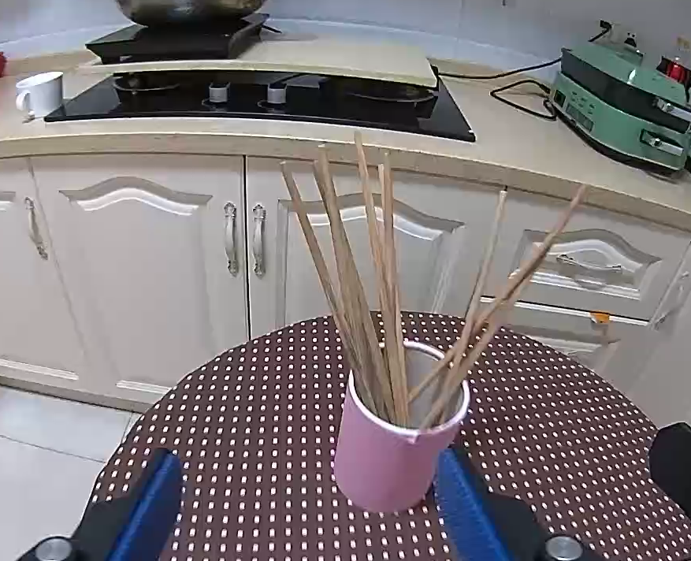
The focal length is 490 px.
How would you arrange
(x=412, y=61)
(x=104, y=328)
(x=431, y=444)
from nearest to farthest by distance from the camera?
(x=431, y=444)
(x=412, y=61)
(x=104, y=328)

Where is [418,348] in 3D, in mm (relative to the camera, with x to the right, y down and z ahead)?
(52, 47, 338)

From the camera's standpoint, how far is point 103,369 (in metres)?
1.040

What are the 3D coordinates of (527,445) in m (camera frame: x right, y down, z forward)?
(0.167, 0.145, 0.401)

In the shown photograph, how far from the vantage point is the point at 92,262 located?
84.4cm

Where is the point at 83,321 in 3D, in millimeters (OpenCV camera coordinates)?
(-568, 80, 946)

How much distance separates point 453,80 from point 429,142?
47.5 centimetres

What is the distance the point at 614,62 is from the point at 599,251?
38.3cm

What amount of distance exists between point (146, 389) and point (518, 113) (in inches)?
41.36

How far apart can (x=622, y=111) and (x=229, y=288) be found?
80.7 centimetres

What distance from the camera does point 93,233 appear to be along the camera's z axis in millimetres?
802

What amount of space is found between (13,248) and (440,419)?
35.90 inches

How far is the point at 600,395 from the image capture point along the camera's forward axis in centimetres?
45.7

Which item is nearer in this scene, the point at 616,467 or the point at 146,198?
the point at 616,467

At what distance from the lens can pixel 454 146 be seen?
721 millimetres

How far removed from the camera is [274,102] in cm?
75.4

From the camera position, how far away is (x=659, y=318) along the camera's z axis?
84.8 centimetres

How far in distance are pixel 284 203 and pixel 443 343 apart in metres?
0.379

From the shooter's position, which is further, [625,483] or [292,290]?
[292,290]

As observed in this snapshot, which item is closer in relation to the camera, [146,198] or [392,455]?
[392,455]

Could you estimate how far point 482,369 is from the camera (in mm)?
472

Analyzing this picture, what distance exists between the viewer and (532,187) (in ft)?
2.309

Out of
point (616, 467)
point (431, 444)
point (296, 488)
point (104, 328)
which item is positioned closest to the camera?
point (431, 444)
